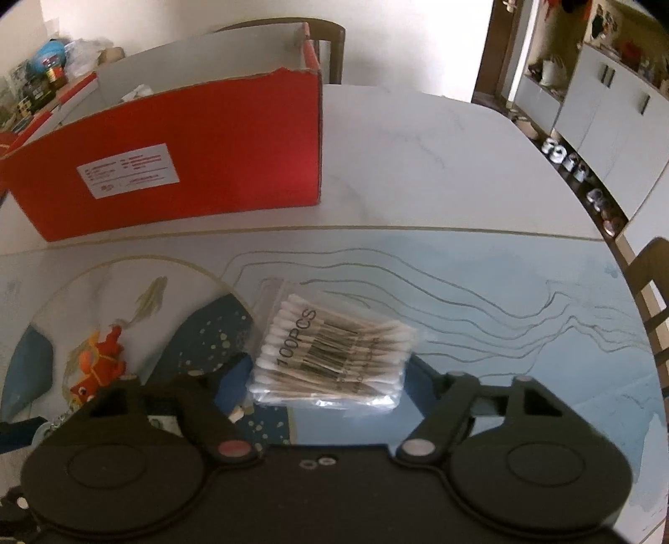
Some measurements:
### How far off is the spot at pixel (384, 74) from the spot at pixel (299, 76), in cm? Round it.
101 cm

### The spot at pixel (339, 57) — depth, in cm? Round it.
About 77 cm from the camera.

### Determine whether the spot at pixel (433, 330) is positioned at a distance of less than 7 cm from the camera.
no

